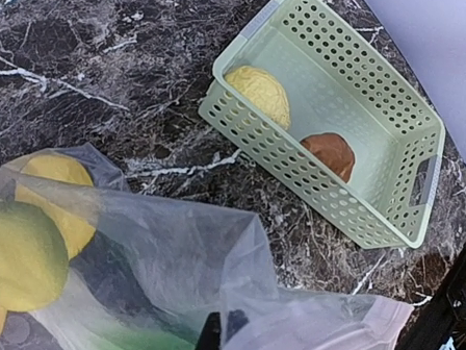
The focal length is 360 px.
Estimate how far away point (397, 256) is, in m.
0.426
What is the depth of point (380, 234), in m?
0.355
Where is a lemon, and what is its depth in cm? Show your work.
Location: (256, 84)
Edge pixels: (237, 68), (289, 113)
Apparent size = sqrt((289 - 237)^2 + (113 - 68)^2) = 69 px
Physical size: about 7.0 cm
Distance from the camera = focal length * physical size / apparent size = 360 * 7.0 / 69 = 36.5 cm
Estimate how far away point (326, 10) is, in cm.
42.4
